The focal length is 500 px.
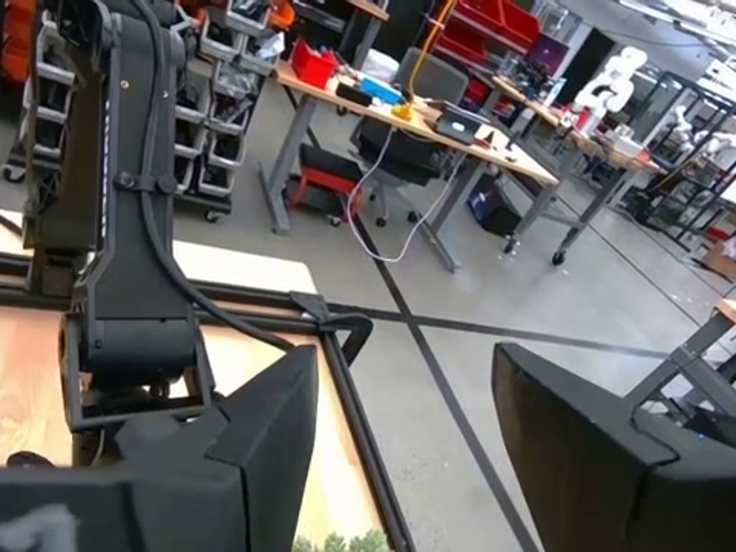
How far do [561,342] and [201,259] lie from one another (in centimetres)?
271.4

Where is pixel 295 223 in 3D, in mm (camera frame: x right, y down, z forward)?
(-404, -292, 2747)

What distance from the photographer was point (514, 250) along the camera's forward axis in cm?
393.6

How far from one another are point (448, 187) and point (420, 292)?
0.88 m

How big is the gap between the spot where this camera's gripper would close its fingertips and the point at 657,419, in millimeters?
51

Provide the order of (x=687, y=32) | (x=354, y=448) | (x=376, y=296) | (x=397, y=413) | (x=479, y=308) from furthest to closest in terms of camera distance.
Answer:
(x=687, y=32), (x=479, y=308), (x=376, y=296), (x=397, y=413), (x=354, y=448)

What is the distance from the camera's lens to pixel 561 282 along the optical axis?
151.21 inches

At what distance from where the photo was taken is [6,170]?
1.91 meters

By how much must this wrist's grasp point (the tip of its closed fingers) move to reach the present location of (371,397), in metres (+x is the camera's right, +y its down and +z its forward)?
(0.006, 0.457, 1.832)

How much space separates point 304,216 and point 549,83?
104.51 inches

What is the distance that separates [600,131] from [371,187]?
1.81m

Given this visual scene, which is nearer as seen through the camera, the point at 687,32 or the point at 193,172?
the point at 193,172

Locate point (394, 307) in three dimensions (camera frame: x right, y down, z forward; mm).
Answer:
(134, 160, 2532)

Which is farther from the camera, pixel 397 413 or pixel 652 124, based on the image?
pixel 652 124

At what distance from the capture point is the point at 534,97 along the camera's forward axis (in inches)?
163.07

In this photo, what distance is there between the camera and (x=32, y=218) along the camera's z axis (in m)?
0.53

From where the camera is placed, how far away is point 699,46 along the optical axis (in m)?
5.07

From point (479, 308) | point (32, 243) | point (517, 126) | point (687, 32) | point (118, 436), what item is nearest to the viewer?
point (118, 436)

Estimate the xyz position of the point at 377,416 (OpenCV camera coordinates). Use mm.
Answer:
(36, 532, 1883)

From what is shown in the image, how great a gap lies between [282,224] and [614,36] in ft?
15.41

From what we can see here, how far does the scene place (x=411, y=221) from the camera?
136.53 inches

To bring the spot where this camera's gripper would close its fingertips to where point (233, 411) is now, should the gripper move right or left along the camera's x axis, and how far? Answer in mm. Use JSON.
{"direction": "left", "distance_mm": 28}

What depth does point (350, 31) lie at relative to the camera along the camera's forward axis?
434.5cm

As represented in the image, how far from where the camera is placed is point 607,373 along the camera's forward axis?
118.26 inches

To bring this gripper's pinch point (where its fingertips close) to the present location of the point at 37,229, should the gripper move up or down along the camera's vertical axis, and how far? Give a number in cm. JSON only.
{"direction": "up", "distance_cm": 7.0}

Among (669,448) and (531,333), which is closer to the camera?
(669,448)

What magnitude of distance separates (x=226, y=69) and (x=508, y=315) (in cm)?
206.1
